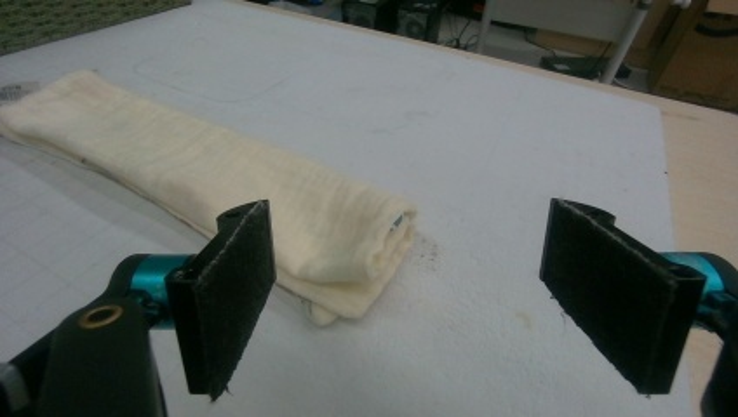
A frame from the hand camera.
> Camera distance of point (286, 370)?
About 16.0 cm
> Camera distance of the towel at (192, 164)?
About 22.7 cm
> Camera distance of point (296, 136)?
About 29.3 cm
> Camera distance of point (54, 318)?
About 17.2 cm
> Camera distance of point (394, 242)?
About 17.2 cm
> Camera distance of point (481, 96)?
About 35.8 cm
